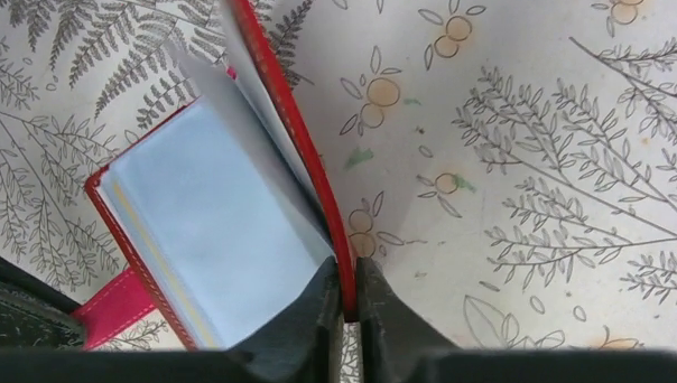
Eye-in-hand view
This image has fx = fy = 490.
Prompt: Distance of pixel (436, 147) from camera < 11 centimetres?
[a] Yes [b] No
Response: b

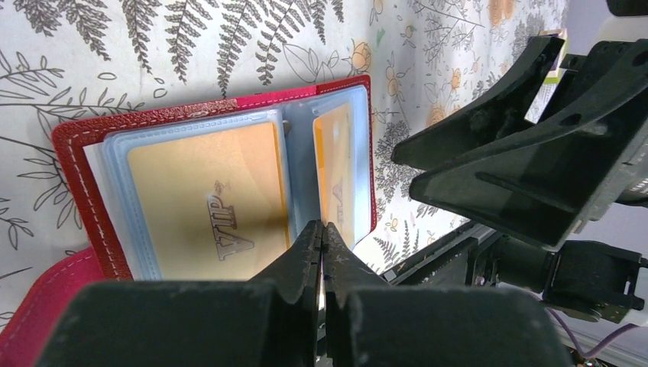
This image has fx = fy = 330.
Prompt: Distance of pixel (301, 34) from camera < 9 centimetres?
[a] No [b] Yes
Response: a

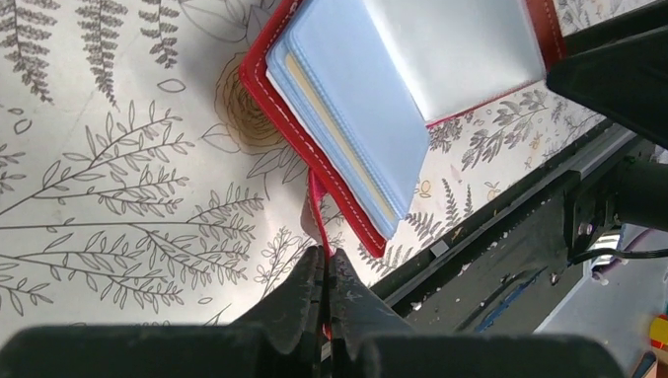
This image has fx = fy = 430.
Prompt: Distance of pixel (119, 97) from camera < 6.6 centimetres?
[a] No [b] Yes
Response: a

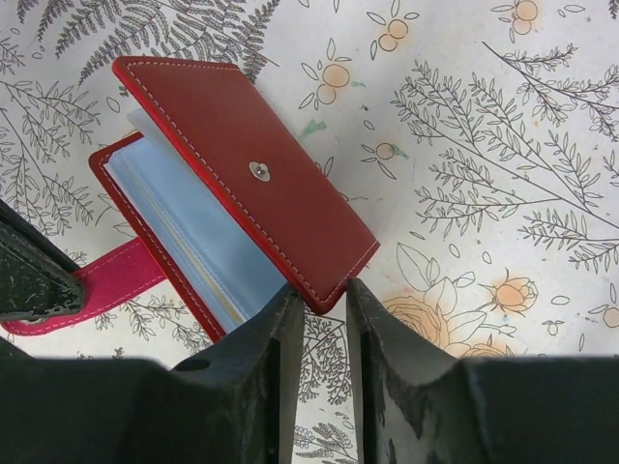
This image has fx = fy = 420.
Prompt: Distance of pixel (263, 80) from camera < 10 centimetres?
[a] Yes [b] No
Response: b

